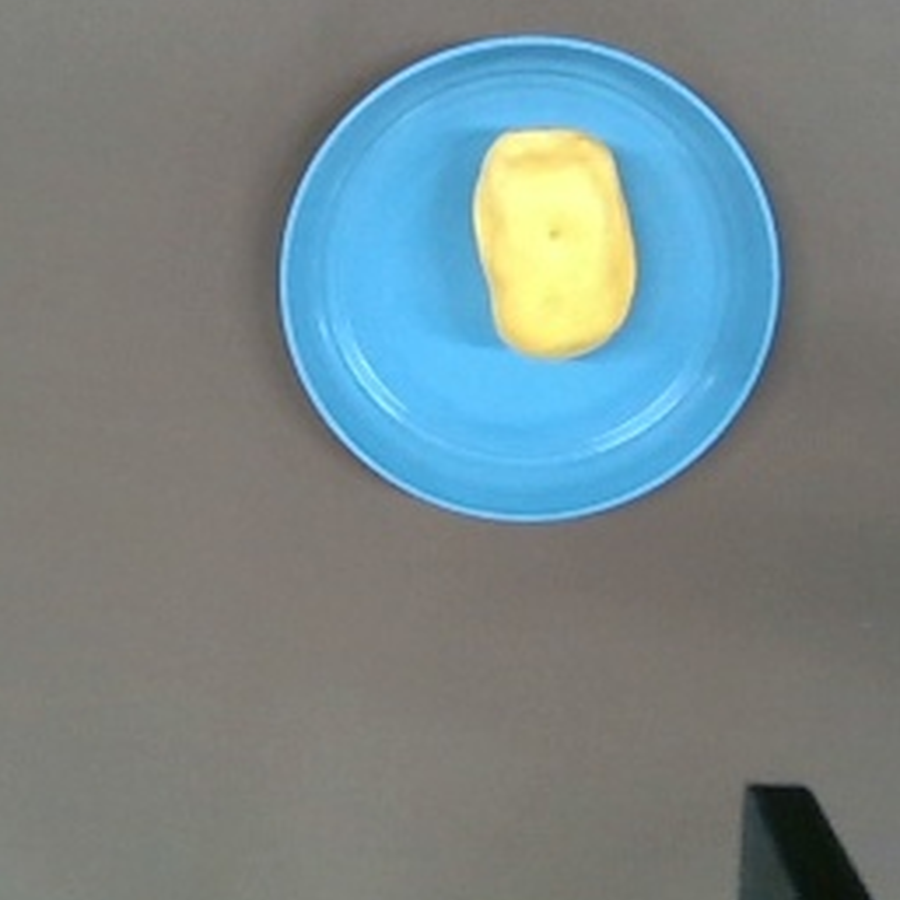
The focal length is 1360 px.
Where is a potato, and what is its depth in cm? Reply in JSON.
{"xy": [558, 253], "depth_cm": 50.3}
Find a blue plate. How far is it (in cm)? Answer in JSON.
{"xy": [481, 428], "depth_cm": 57.1}
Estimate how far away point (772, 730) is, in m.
0.612
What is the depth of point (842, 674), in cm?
60.4
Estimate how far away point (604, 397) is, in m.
0.566
